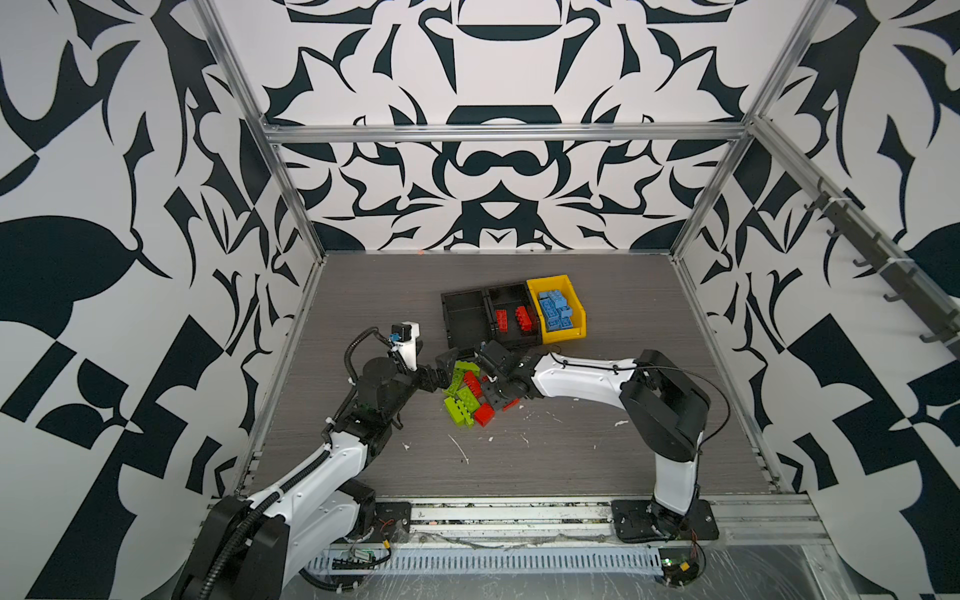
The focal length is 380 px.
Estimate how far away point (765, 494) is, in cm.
80.2
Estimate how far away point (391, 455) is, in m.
0.849
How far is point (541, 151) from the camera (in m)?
1.025
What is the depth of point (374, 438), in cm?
62.0
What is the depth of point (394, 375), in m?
0.640
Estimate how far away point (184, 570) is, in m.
0.411
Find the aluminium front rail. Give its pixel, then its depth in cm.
(413, 521), 76.5 cm
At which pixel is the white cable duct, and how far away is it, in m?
(439, 561), 0.716 m
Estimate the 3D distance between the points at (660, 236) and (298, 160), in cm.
111.9
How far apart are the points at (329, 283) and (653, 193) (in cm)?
103.0
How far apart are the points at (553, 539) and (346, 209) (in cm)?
100.7
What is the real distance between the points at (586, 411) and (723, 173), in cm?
74.3
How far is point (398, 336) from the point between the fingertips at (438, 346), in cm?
13.9
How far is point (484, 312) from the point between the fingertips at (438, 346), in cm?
20.9
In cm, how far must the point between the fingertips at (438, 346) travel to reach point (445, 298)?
21.6
